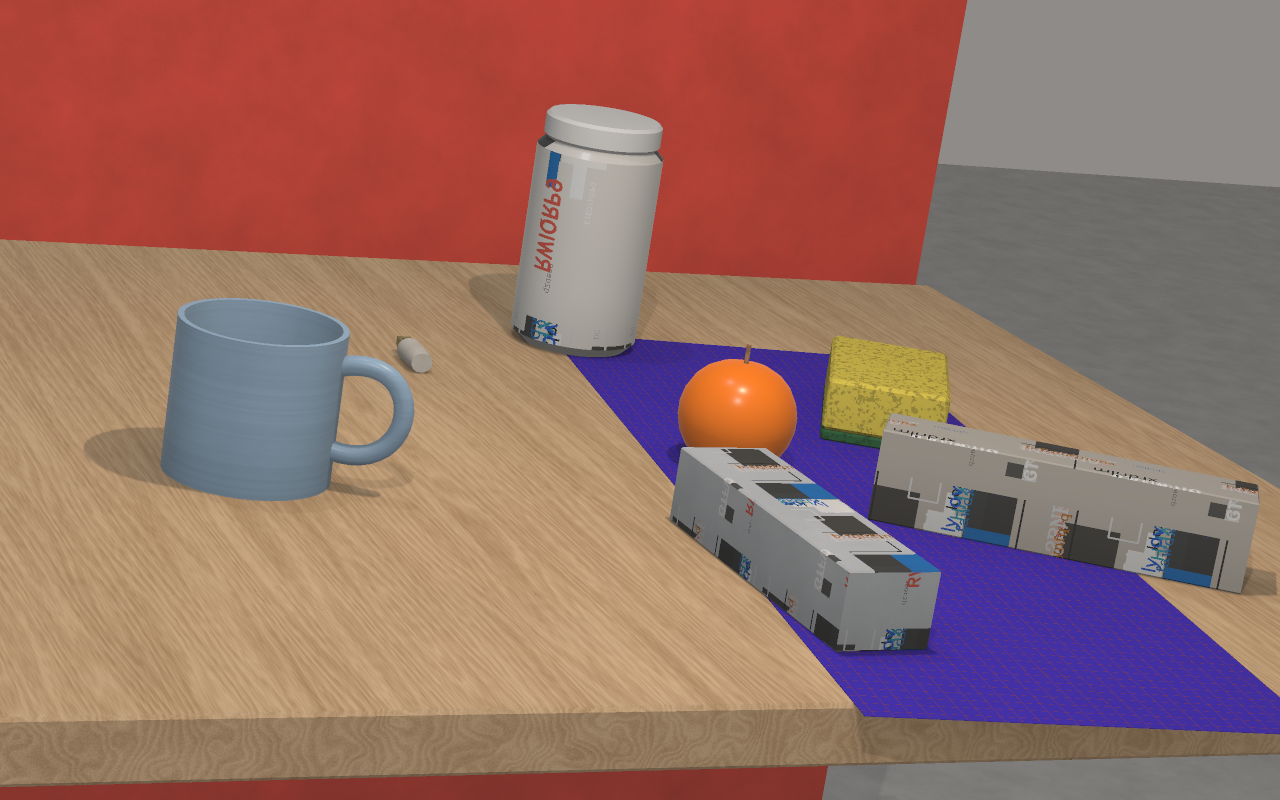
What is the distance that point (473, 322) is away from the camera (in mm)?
1828

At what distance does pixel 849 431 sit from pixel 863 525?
27.6 centimetres

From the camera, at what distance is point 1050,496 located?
154.3cm

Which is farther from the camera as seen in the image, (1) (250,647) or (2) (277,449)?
(2) (277,449)

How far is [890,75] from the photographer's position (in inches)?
82.54

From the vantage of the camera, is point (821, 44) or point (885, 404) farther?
point (821, 44)

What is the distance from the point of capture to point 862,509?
158.0cm

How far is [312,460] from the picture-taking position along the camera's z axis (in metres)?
1.455

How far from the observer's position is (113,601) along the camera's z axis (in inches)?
50.69

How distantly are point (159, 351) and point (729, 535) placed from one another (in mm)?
382

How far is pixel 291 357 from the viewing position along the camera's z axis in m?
1.429

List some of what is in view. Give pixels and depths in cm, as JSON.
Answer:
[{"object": "mug", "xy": [266, 400], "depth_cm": 143.1}, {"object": "box", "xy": [805, 549], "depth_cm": 138.8}]

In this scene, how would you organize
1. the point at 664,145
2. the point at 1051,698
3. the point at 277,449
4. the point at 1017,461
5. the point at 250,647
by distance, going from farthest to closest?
the point at 664,145
the point at 1017,461
the point at 277,449
the point at 1051,698
the point at 250,647

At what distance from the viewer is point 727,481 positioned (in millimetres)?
1458

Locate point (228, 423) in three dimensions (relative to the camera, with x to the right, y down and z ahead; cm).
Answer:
(-19.4, 1.1, 143.4)

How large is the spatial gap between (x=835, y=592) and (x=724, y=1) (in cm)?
75.4

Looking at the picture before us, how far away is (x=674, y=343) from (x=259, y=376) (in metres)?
0.470

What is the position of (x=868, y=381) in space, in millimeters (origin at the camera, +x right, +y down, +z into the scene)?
(127, -10, 1693)
